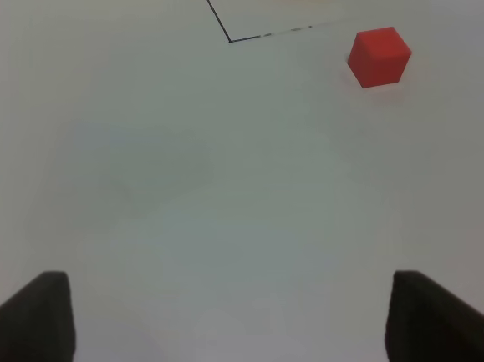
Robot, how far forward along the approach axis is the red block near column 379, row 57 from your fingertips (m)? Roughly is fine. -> I'd say 0.37 m.
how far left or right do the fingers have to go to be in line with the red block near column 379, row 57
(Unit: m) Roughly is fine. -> About 0.14 m right.
